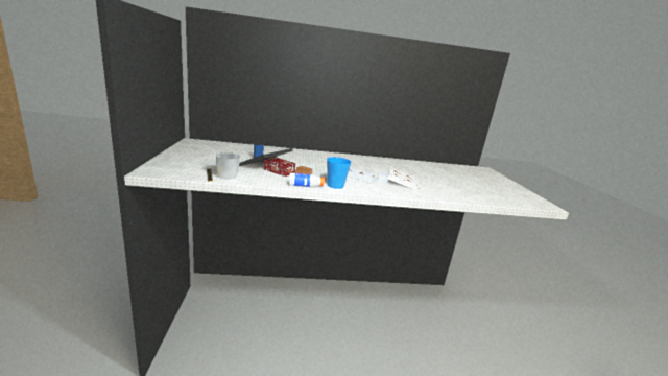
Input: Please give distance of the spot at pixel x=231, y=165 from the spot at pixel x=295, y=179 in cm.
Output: 22.1
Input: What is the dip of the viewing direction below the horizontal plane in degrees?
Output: 20
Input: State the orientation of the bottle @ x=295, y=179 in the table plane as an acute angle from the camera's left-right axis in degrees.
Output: 6
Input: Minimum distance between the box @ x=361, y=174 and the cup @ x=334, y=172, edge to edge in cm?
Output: 9.3
